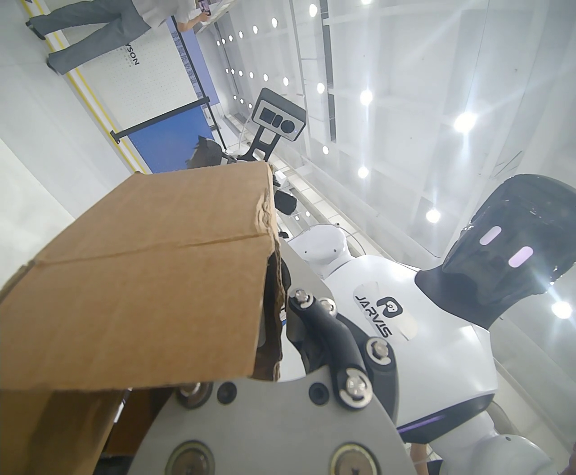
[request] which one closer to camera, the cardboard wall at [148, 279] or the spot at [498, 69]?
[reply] cardboard wall at [148, 279]
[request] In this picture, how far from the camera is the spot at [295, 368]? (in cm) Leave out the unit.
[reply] 35
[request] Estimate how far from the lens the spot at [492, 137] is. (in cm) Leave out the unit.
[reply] 284
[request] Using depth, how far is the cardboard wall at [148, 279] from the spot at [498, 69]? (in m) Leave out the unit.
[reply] 4.41
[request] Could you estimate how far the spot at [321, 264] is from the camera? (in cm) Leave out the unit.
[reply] 51
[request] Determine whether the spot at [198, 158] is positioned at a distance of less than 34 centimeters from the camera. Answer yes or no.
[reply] Yes.
